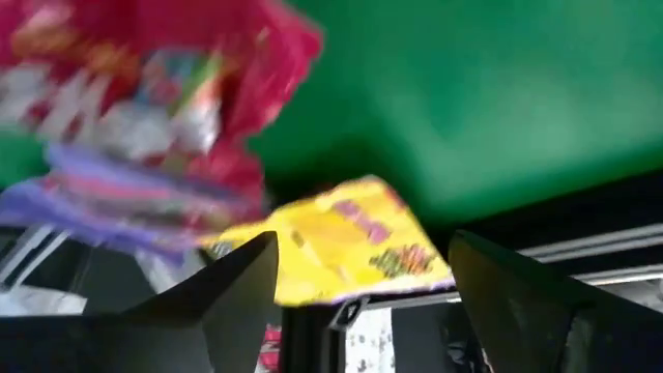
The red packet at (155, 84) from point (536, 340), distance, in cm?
9.1 centimeters
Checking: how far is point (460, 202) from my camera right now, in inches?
4.9 inches
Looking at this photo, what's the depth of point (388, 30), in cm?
6.5 centimeters
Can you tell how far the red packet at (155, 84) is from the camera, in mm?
65 millimeters
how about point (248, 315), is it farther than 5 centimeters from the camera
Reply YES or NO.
YES
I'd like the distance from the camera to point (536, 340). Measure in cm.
6.8 centimeters
